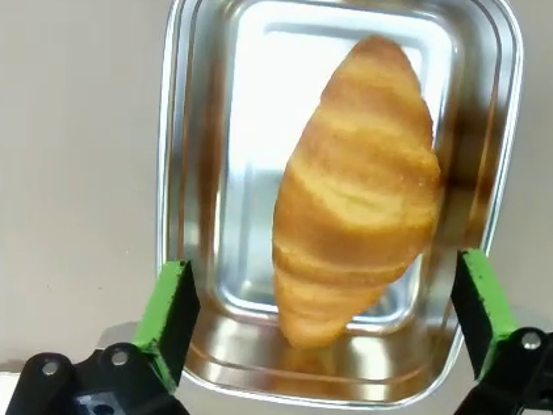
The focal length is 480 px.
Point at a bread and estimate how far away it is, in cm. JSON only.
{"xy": [359, 187], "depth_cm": 17.6}
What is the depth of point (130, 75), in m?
0.217
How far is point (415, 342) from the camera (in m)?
0.215
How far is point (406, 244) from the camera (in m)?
0.182
